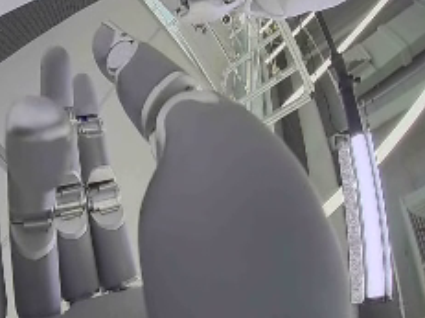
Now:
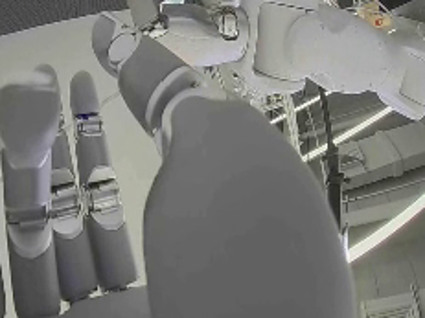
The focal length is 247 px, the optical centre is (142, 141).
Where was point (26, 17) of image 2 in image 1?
[17, 37]
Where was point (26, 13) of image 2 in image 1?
[16, 33]
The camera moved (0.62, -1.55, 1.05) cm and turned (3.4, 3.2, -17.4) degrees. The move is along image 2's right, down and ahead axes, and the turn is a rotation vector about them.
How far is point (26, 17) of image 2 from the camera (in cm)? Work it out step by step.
Same point in image 1: (17, 37)
Lens distortion: too large to triangulate
Estimated depth ≈ 33.6 cm
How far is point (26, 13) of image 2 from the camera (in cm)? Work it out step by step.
Same point in image 1: (16, 33)
Lens distortion: too large to triangulate
Estimated depth ≈ 32.3 cm
